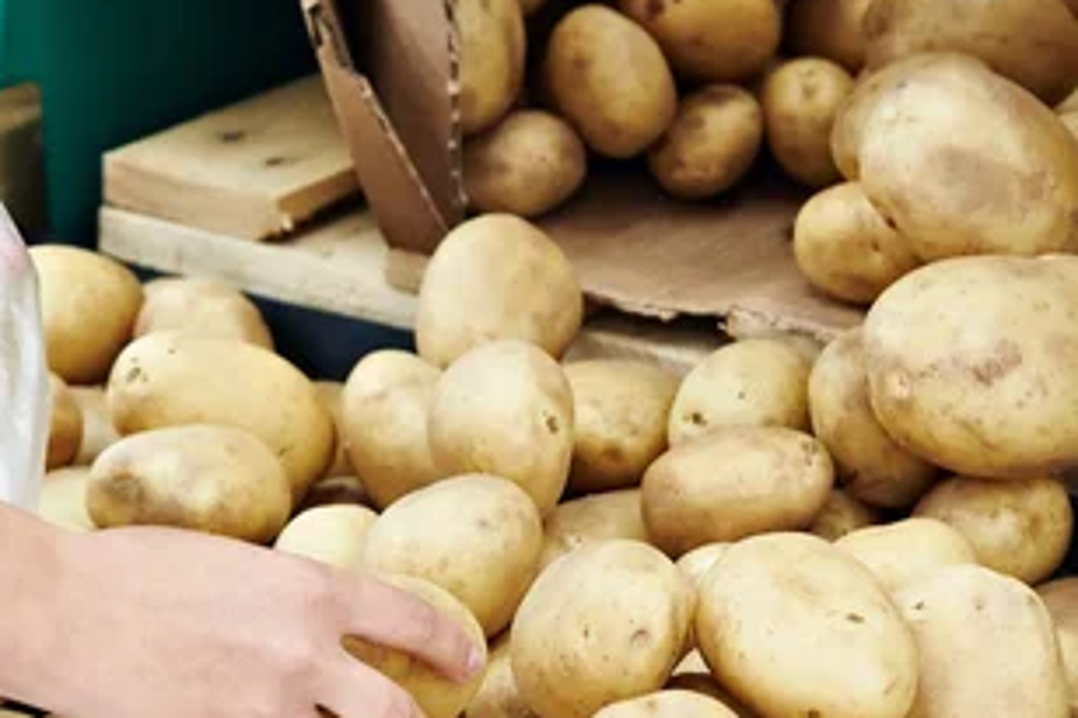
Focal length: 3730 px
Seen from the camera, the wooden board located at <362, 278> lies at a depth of 175 centimetres.
